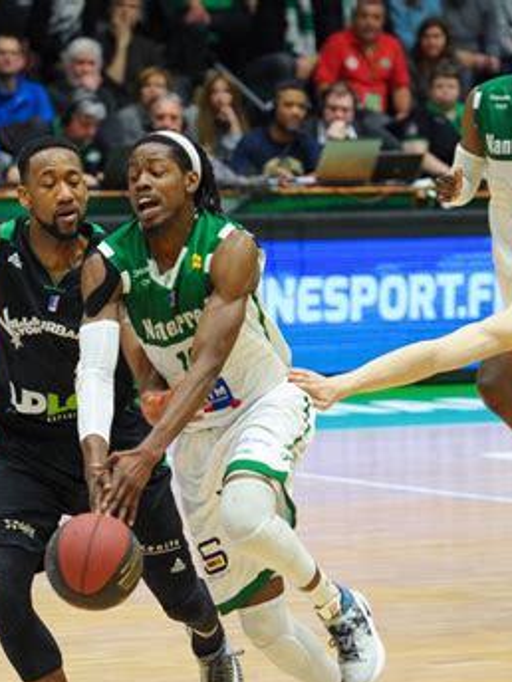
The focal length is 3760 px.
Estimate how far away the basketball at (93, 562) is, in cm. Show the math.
Opposite edges: (44, 562), (143, 562)
Physical span ≈ 27.5 cm
Span in the image = 143 - 44 = 99 px
Distance = focal length · physical span / span in the image = 3760 · 27.5 / 99 = 1044.4 cm
